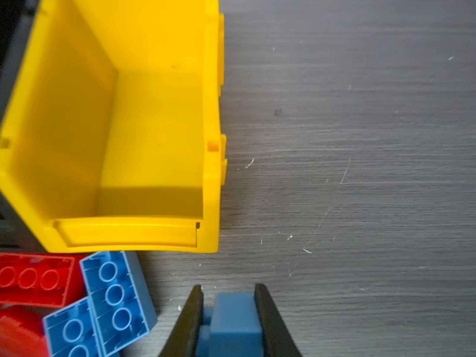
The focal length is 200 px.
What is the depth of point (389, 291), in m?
0.168
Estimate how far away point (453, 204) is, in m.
0.189
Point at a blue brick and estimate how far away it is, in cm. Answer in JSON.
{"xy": [68, 325], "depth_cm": 13.9}
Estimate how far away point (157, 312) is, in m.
0.161
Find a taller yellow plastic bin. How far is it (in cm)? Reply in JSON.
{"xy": [108, 165], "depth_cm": 18.2}
